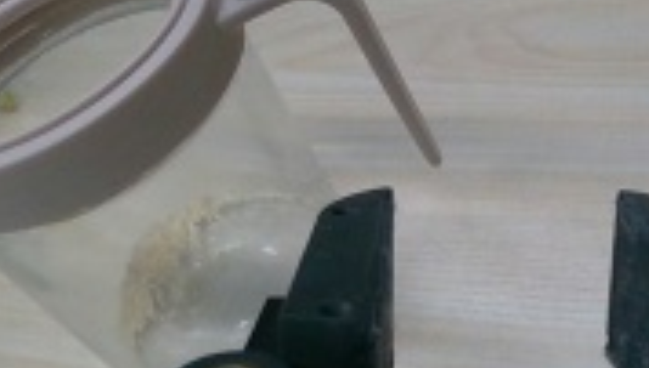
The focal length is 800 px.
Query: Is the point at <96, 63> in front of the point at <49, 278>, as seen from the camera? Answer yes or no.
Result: no
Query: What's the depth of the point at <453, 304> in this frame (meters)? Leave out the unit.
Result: 0.207
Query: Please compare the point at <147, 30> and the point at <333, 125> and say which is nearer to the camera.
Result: point at <147, 30>
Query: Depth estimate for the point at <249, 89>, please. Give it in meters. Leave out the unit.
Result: 0.181
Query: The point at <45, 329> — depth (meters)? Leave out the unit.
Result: 0.262
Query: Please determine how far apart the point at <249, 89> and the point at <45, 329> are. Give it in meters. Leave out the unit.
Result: 0.126
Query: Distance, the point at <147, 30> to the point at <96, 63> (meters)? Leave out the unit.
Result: 0.017
